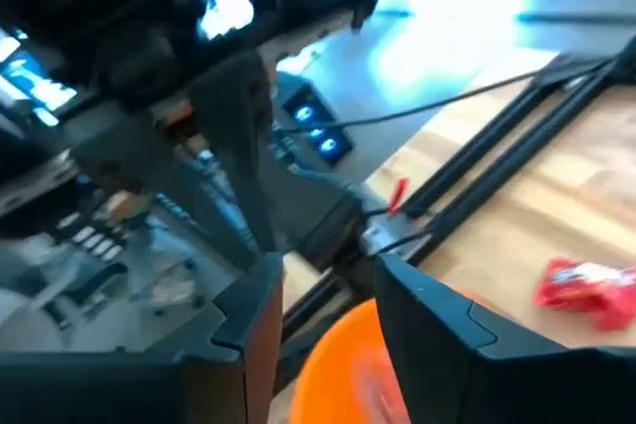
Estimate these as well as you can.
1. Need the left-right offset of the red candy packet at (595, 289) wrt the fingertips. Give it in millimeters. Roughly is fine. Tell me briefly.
My estimate is 224 millimetres to the right.
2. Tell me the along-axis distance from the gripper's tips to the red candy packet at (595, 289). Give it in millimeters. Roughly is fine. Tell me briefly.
The red candy packet at (595, 289): 165 millimetres.
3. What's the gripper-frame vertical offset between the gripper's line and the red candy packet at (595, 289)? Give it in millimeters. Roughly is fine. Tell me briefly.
Moving 109 millimetres down aligns it.
